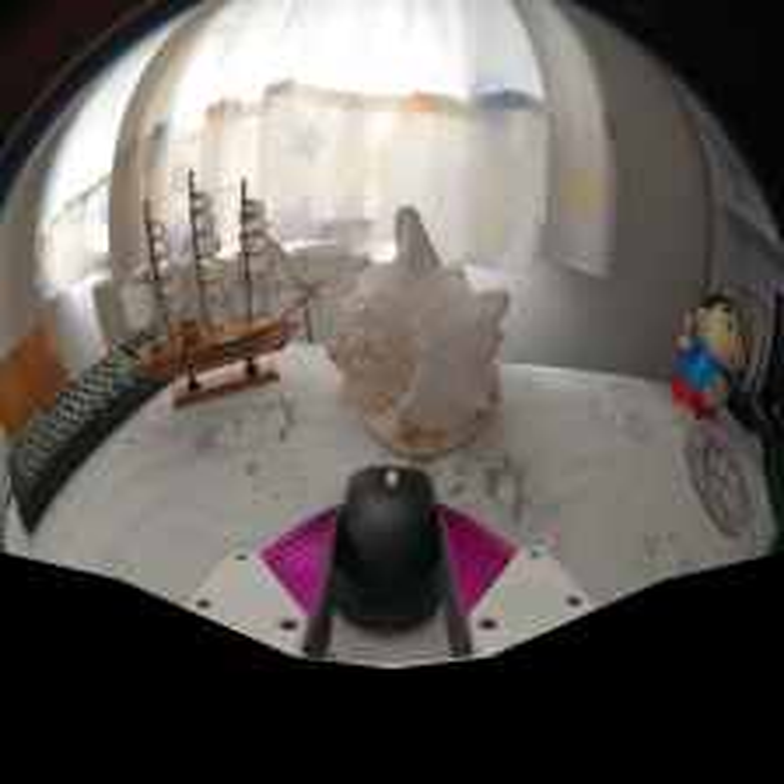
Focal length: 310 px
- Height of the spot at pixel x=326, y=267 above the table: 0.07 m
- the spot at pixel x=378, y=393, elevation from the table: 0.03 m
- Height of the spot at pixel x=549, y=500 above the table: 0.00 m
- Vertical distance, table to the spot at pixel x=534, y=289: 0.06 m
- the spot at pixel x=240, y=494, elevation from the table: 0.00 m
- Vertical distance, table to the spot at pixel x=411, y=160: 0.27 m
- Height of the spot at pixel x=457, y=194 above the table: 0.22 m
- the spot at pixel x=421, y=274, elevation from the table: 0.13 m
